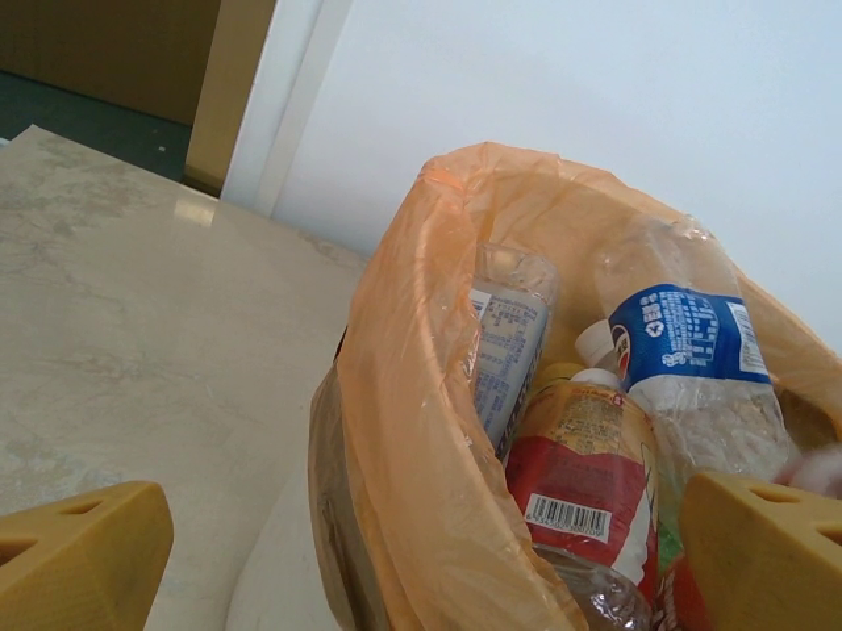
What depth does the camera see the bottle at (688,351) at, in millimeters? 208 mm
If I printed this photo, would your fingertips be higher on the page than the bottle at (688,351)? no
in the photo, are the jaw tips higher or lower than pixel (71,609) higher
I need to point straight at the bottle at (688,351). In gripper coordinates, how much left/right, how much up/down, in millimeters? 110 mm to the right, 34 mm down
